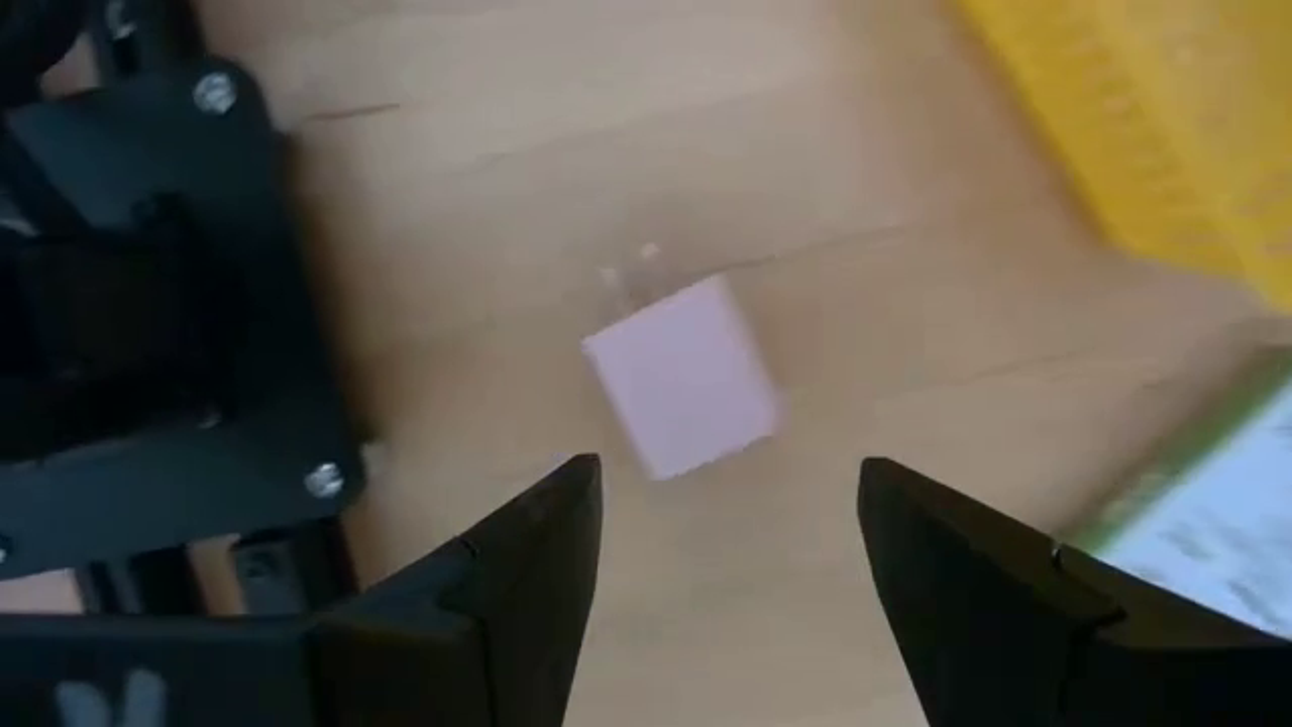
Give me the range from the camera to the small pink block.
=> Roughly 17.2cm
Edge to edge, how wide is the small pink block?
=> Roughly 4.1cm
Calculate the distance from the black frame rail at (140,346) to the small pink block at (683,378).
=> Roughly 12.8cm
